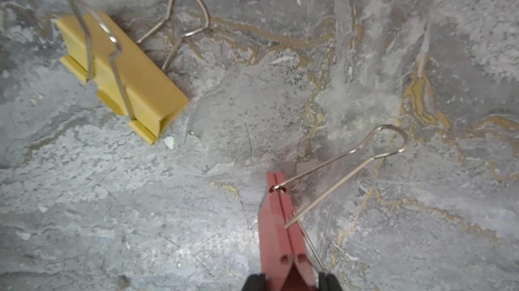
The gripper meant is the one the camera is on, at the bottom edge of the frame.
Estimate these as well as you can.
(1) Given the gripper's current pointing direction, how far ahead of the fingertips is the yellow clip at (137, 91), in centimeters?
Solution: About 3.9cm, forward only.
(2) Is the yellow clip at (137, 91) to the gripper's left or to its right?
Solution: My answer: left.
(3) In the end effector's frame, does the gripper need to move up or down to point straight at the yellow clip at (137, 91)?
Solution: Shift up.
